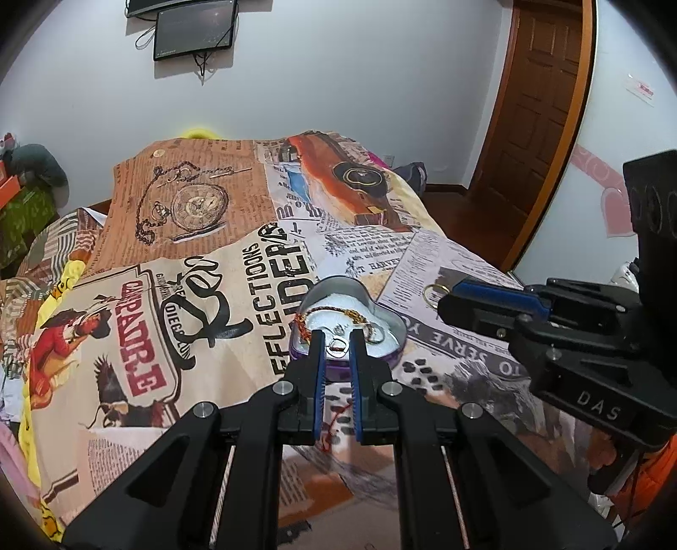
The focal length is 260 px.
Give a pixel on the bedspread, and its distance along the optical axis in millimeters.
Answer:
(212, 296), 263 millimeters

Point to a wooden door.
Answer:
(538, 106)

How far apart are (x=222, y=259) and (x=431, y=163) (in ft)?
6.30

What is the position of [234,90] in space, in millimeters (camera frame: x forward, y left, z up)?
(999, 529, 925)

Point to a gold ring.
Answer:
(436, 293)

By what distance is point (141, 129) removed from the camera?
0.90 metres

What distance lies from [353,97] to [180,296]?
147.4 cm

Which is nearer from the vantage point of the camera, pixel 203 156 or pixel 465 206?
pixel 203 156

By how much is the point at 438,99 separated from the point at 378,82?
497 millimetres

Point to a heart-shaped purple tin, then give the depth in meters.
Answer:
(383, 311), 0.233 meters

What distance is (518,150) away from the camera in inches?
55.40

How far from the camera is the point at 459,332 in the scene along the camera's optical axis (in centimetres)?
25.0

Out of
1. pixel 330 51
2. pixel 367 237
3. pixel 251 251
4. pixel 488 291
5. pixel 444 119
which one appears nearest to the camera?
pixel 488 291

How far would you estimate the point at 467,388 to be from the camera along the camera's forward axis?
0.20m

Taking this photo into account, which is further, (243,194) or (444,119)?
(444,119)

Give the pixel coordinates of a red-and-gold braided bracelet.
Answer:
(334,314)

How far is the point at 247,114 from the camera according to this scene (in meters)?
1.12

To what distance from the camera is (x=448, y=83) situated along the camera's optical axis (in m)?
1.34

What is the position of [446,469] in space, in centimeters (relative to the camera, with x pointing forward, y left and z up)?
(4.5, -2.6, -4.7)

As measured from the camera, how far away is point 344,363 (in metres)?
0.18

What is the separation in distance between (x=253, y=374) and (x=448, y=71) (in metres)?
1.99

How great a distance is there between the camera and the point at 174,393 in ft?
0.59
